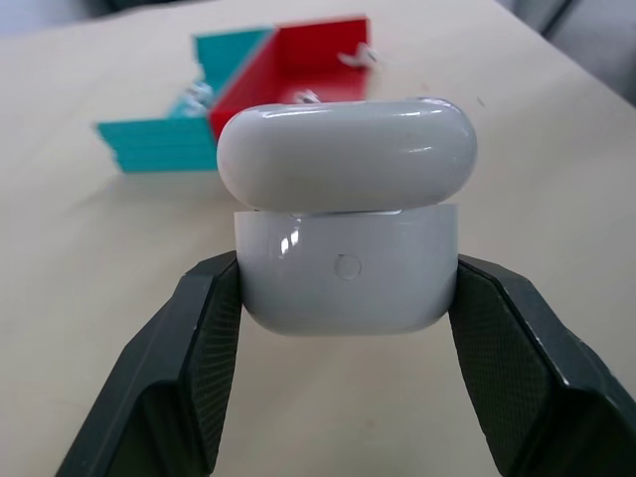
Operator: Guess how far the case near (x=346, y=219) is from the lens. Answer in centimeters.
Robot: Somewhere near 8.2 centimeters.
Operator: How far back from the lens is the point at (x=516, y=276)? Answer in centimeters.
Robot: Close to 7.8 centimeters.
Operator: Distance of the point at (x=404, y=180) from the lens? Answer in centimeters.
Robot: Roughly 7.7 centimeters from the viewpoint.
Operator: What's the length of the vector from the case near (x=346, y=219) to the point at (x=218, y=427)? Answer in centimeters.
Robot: It comes to 4.7 centimeters.
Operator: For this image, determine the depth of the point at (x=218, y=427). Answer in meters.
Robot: 0.071 meters from the camera.
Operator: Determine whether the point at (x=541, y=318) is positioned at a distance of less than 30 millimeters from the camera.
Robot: nope
